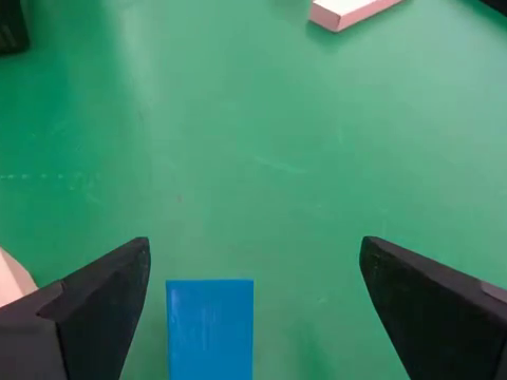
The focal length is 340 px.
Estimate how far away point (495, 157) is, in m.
0.196
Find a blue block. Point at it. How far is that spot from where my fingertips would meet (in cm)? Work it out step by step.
Where the fingertips would meet: pixel (254, 249), depth ~ 10.9 cm
Blue block: pixel (209, 304), depth ~ 10.8 cm
Ahead = object depth - fingertip depth = 10.8 - 10.9 = -0.1 cm
Right of the fingertips ~ -1.4 cm
Down from the fingertips ~ 1.7 cm
Distance = sqrt(ahead**2 + right**2 + down**2) = sqrt((-0.1)**2 + (-1.4)**2 + 1.7**2) = 2.2 cm
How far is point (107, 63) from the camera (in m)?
0.228
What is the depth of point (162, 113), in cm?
20.1
